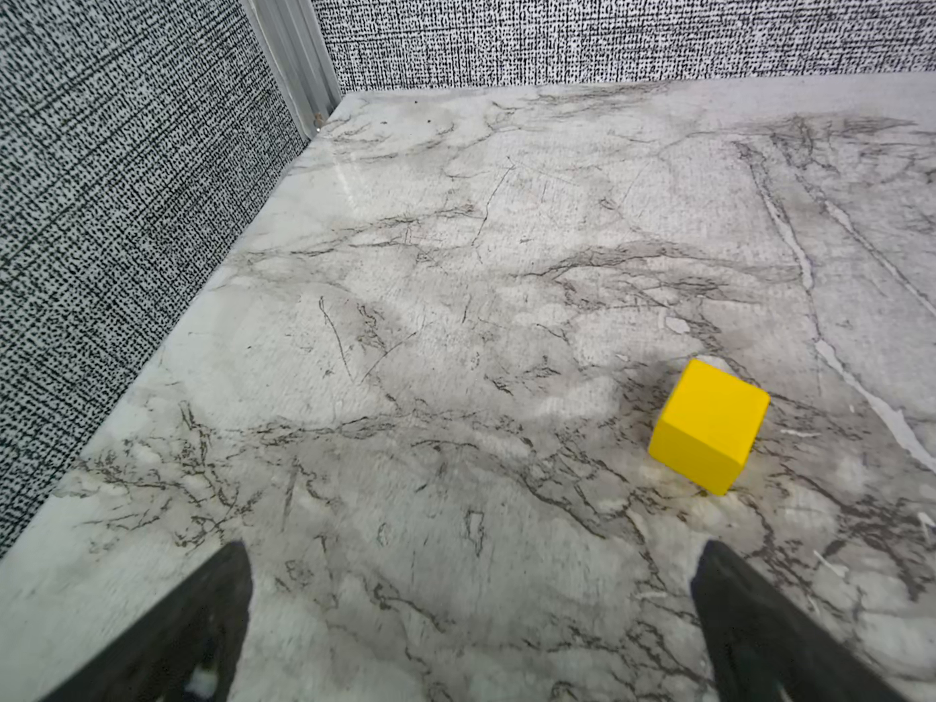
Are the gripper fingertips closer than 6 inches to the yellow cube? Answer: Yep.
